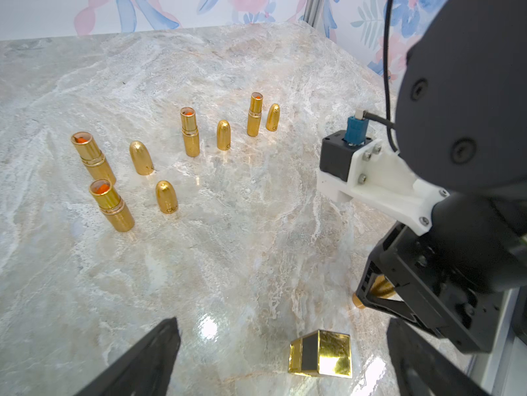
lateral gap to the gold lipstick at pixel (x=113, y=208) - Left 5.9 inches.
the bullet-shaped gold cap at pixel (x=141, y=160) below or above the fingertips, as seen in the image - Above.
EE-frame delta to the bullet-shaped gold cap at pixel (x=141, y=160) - Left 6.4 inches, up 0.5 inches, forward 7.2 inches.
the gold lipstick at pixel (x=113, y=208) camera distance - 7.7 inches.
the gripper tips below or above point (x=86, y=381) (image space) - Above.
